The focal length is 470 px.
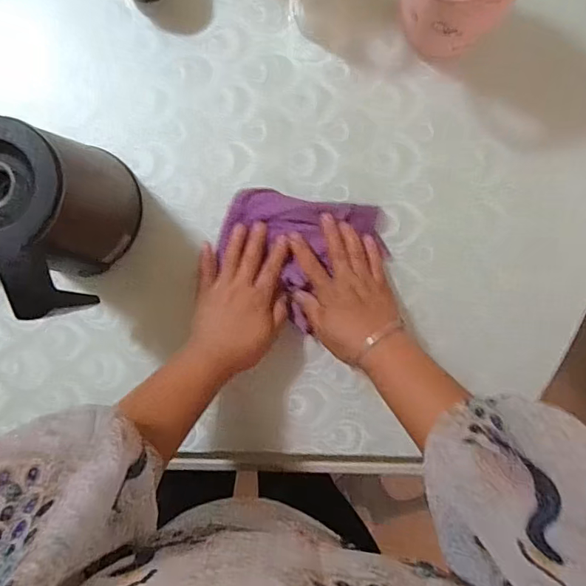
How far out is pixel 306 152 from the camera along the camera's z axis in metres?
0.53

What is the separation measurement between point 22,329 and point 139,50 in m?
0.36

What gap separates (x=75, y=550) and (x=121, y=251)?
33.1cm

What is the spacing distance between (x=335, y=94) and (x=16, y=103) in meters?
0.37

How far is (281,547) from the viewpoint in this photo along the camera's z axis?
0.33 m

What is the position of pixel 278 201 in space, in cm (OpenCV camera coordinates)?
(-1.7, -10.3, 51.8)

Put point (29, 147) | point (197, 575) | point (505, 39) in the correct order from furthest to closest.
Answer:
point (505, 39) > point (29, 147) > point (197, 575)

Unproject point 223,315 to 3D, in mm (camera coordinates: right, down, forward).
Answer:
(-72, 21, 477)

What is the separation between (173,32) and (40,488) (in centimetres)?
48.6

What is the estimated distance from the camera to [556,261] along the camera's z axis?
0.55 meters

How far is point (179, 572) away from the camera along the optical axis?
0.866ft

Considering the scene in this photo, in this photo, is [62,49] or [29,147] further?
[62,49]

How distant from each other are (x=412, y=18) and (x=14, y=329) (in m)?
0.56

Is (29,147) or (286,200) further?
(286,200)

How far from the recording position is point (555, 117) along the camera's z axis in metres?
0.53

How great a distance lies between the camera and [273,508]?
0.51 m

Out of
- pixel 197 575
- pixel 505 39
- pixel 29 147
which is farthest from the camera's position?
pixel 505 39

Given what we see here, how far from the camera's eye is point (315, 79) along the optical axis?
1.710 ft

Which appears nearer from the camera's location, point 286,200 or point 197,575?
point 197,575

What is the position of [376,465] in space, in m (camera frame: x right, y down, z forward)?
(0.096, 0.201, 0.582)

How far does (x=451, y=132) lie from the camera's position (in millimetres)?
532

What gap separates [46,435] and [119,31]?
0.46 meters

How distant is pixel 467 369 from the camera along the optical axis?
53.4 cm
